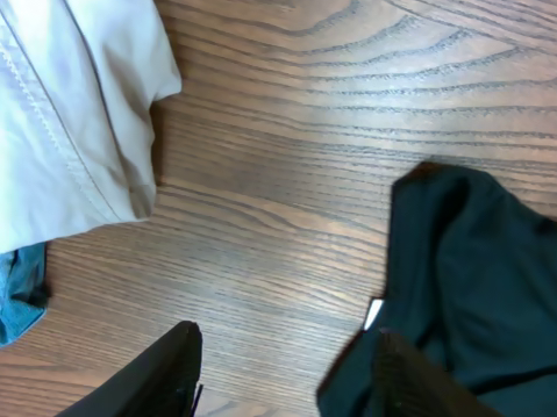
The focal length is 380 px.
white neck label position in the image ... <375, 313>
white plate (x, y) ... no white plate visible
